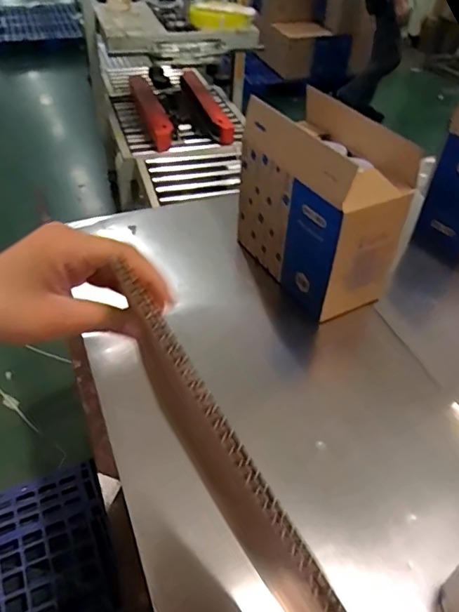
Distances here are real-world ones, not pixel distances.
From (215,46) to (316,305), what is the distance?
1.673 meters

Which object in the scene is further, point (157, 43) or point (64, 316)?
point (157, 43)

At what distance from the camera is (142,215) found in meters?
1.616

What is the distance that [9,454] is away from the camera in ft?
6.409

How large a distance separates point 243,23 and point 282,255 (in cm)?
177.4

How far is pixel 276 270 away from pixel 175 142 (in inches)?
62.09

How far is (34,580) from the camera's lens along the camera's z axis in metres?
1.373

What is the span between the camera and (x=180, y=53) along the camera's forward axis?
2317mm

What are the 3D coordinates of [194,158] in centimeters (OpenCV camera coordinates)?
(-18.1, -75.6, 248.2)

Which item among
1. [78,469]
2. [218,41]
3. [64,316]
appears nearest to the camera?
[64,316]

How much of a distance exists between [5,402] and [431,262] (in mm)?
1731

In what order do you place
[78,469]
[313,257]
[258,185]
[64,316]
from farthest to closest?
1. [78,469]
2. [258,185]
3. [313,257]
4. [64,316]

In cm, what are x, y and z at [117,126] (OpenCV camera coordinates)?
(-63.4, -101.6, 274.9)

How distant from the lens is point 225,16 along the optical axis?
2.483m

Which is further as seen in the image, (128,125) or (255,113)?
(128,125)

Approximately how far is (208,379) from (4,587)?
2.763ft

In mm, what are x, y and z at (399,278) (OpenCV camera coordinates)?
(580, -92, 1653)

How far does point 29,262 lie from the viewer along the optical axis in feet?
0.948

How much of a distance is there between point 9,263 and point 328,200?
0.854 m

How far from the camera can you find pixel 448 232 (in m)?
1.474

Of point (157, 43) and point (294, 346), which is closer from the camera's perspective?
point (294, 346)

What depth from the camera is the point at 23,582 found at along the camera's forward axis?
137.2cm

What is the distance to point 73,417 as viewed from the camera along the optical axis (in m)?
2.030
